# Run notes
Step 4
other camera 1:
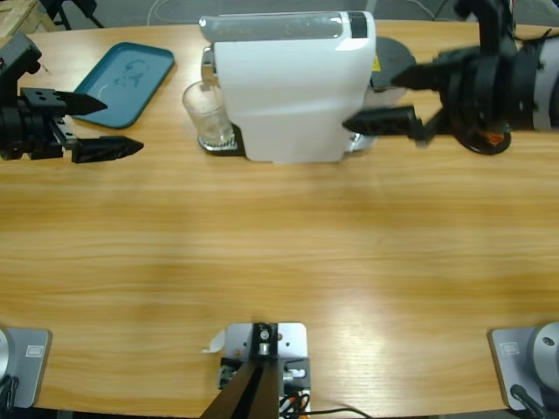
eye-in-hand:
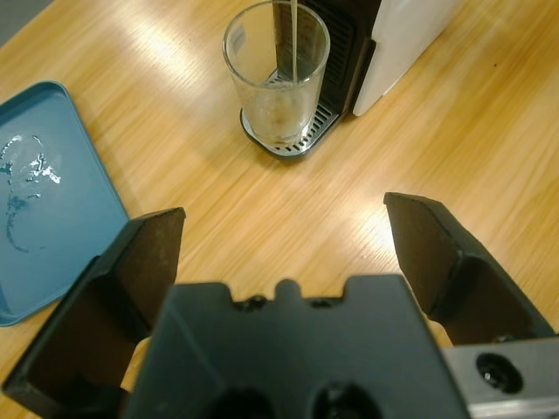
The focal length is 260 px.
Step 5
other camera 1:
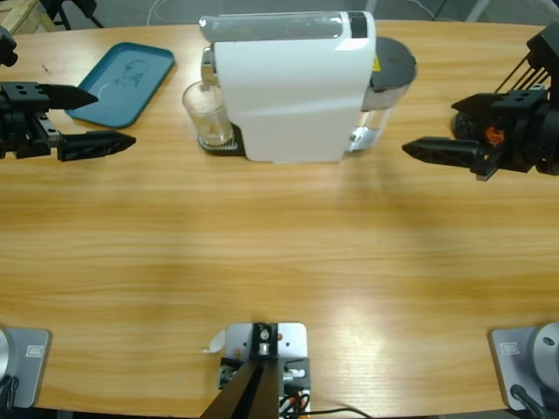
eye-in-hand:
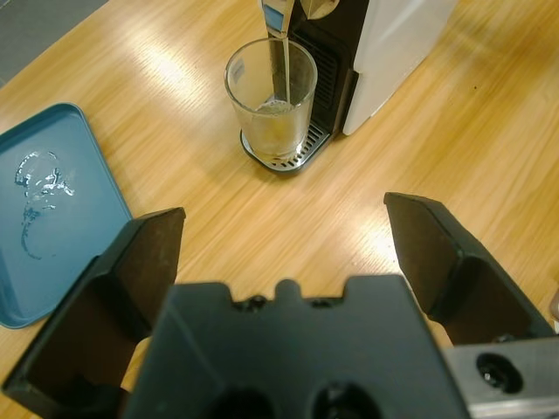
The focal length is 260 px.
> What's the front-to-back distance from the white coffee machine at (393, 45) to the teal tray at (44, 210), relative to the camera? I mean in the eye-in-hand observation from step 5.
Depth difference is 8.6 cm.
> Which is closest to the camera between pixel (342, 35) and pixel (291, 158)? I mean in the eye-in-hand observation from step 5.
pixel (342, 35)
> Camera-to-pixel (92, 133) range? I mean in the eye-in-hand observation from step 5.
About 31.2 cm from the camera.
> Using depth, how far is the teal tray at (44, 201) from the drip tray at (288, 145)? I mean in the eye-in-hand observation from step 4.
Looks like 26.4 cm.
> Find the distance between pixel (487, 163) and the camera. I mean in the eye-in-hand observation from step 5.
29.4 cm from the camera.
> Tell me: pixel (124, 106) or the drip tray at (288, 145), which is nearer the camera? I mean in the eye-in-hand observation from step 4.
The drip tray at (288, 145) is closest.
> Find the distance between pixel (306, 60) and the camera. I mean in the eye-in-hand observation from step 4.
Roughly 22.0 cm.
